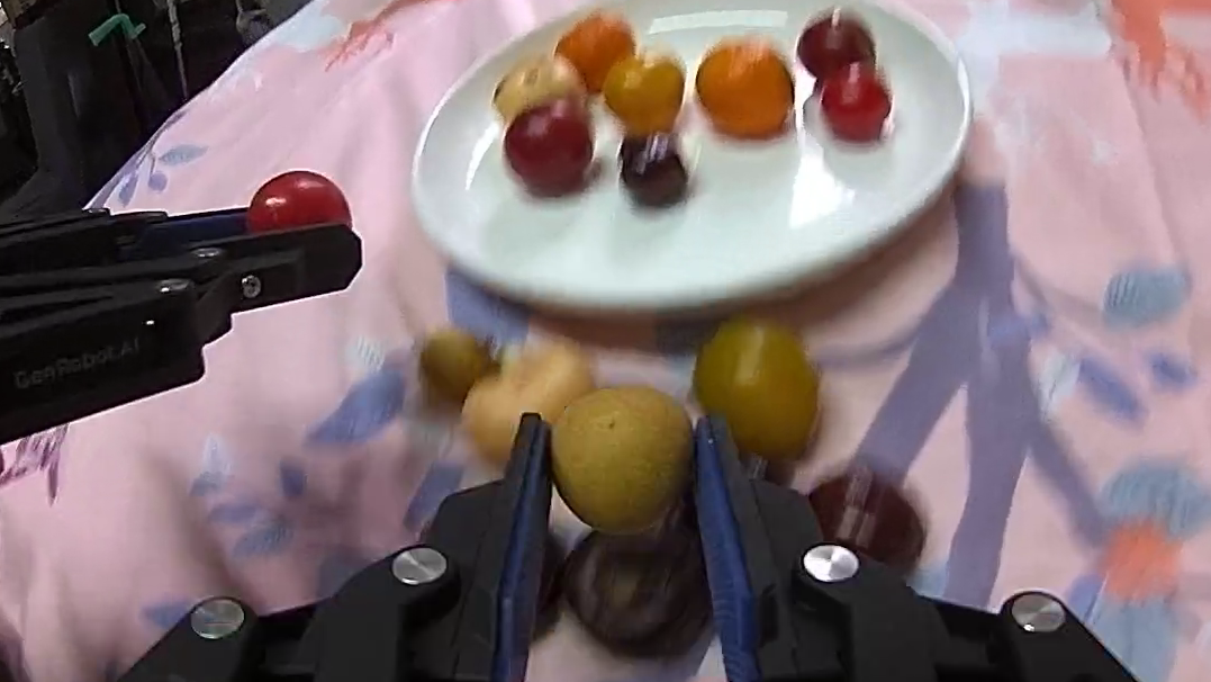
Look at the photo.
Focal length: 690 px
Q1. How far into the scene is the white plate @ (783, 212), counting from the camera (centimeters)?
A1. It's roughly 27.4 centimeters from the lens.

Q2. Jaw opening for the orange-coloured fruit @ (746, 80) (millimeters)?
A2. 45 millimeters or so.

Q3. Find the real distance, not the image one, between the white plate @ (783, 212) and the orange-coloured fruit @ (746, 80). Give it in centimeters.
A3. I get 6.3 centimeters.

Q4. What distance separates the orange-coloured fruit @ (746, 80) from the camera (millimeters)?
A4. The depth is 294 millimeters.

